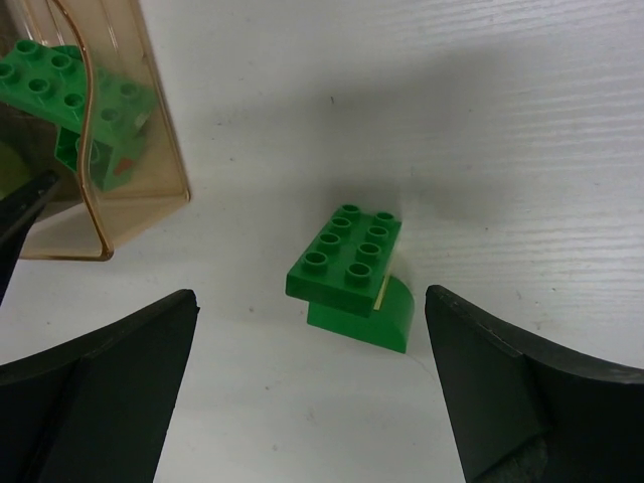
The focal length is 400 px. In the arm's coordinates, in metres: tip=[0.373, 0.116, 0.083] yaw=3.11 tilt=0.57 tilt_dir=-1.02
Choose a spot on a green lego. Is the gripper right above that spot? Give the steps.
Green lego: at (338, 274)
Spot straight below the gripper: (310, 295)
Error right in the picture ≈ 0.012 m
Error up in the picture ≈ 0.011 m
Picture right, in the arm's axes = (cos(yaw), sin(yaw)) = (cos(3.11), sin(3.11)) = (-1.000, 0.032)
Picture up, in the arm's axes = (-sin(yaw), cos(yaw)) = (-0.032, -1.000)
Move = error right · picture right + error up · picture up = 0.012 · (-1.000, 0.032) + 0.011 · (-0.032, -1.000) = (-0.012, -0.011) m
Goal = tip + move = (0.373, 0.116) + (-0.012, -0.011) = (0.361, 0.105) m
Length of the move = √((-0.012)² + (-0.011)²) = 0.016 m
Lined up (within 0.02 m)? 0.016 < 0.02, so yes
